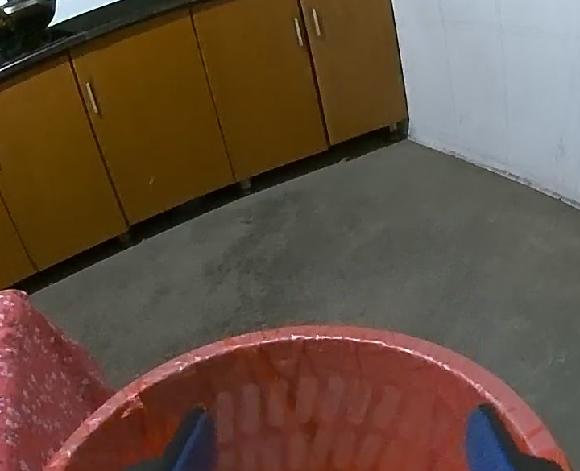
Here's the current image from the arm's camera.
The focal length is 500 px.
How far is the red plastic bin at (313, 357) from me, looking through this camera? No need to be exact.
30 centimetres
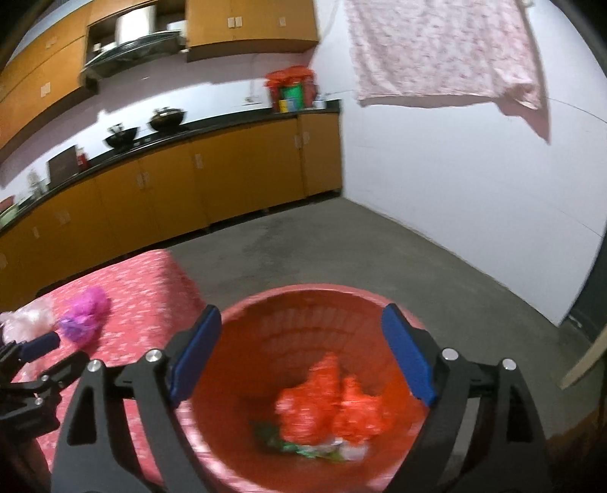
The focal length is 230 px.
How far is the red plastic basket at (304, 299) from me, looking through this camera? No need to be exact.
32 centimetres
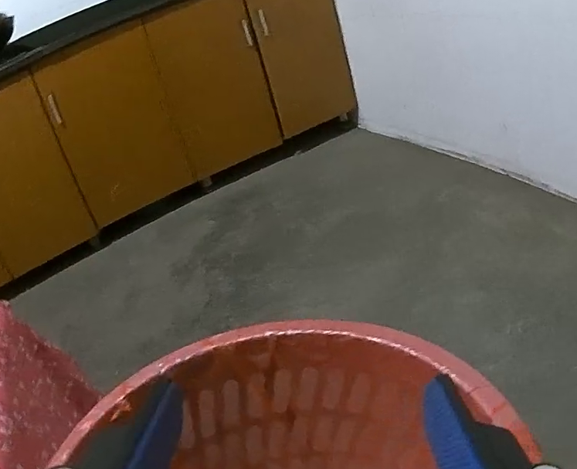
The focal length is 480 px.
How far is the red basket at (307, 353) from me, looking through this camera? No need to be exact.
30 centimetres
